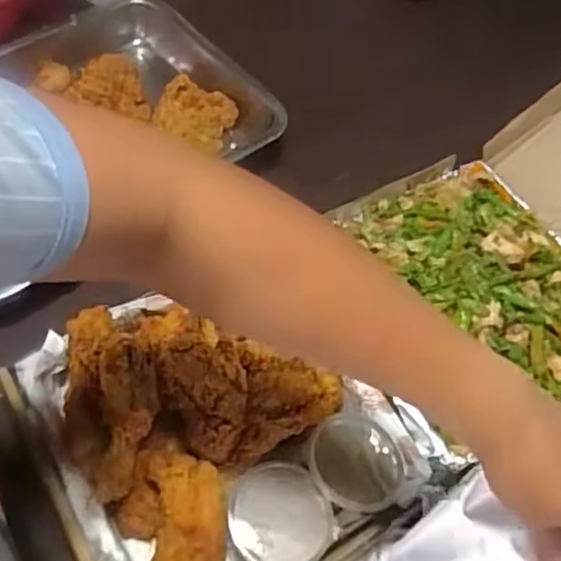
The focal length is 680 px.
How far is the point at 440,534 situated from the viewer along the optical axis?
430mm

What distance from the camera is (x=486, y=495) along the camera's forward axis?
423 millimetres

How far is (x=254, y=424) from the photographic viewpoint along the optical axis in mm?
478

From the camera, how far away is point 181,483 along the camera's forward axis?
17.55 inches

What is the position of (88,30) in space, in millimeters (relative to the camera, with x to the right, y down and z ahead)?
(-226, -294, 775)

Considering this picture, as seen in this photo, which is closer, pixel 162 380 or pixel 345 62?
pixel 162 380

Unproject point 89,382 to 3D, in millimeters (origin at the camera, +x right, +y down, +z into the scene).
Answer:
(-138, 73, 488)

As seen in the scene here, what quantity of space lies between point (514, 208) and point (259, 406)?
0.289 metres

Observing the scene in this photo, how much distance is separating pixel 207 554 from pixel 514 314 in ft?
0.920

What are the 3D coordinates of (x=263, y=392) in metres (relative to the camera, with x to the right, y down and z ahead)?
(-0.013, 0.077, 0.476)

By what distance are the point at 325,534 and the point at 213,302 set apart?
228mm

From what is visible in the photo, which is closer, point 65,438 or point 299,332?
point 299,332

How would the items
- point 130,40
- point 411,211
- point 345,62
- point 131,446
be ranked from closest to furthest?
point 131,446, point 411,211, point 130,40, point 345,62

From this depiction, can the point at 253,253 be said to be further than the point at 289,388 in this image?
No

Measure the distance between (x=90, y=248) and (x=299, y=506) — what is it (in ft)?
0.879

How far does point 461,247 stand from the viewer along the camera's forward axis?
1.809ft

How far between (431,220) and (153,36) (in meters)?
0.393

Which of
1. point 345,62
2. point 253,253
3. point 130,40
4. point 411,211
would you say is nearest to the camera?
point 253,253

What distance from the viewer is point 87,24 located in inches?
30.32

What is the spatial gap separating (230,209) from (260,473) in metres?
0.252

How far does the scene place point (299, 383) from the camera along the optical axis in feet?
1.554

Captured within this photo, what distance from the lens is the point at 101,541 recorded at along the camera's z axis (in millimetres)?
438

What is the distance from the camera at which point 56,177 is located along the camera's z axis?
9.31 inches
